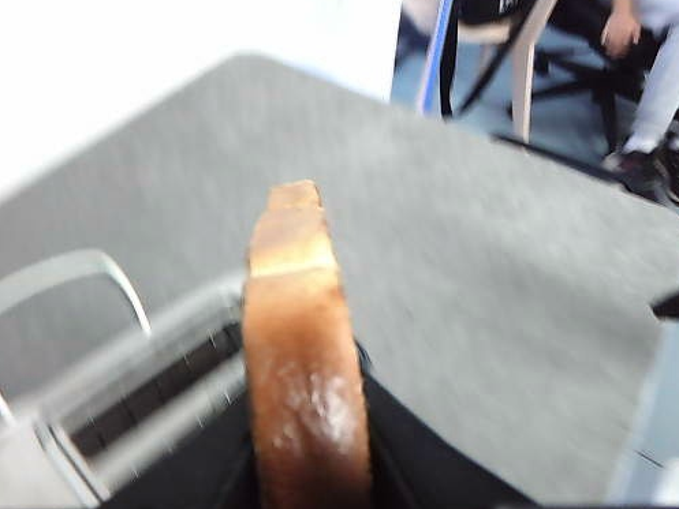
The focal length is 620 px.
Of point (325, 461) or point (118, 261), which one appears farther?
point (118, 261)

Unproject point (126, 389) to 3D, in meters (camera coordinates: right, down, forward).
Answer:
(-0.145, 0.092, 0.416)

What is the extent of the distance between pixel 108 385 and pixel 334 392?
1.198ft

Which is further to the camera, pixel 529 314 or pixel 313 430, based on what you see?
pixel 529 314

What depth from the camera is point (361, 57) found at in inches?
57.90

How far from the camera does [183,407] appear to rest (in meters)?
0.405

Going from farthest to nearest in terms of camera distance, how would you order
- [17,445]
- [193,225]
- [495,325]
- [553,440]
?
[193,225], [495,325], [553,440], [17,445]

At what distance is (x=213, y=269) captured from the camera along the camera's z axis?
2.396 ft

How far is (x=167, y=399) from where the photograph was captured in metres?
0.446

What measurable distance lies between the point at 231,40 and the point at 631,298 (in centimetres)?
74.0

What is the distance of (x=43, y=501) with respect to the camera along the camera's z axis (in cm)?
35.2

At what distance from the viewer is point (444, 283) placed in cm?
74.9

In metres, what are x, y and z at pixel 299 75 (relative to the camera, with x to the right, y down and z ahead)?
(-0.067, -0.300, 1.042)

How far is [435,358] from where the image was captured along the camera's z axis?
26.45 inches

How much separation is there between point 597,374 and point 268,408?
66.2 centimetres

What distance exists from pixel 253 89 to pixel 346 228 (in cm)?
34.4

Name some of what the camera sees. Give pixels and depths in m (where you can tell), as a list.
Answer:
- toaster (93, 393): 0.406 m
- seated person (674, 32)

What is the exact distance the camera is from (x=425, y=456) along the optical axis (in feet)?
0.299
